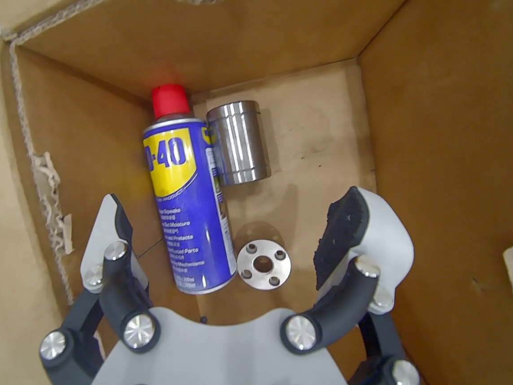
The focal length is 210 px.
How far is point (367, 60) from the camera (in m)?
0.182
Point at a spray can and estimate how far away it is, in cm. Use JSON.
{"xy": [192, 210], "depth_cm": 18.5}
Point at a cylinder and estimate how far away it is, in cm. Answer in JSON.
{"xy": [242, 161], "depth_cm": 18.3}
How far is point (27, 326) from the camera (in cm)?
11.3
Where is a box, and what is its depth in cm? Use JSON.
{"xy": [382, 72], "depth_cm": 16.3}
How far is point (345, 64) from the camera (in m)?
0.201
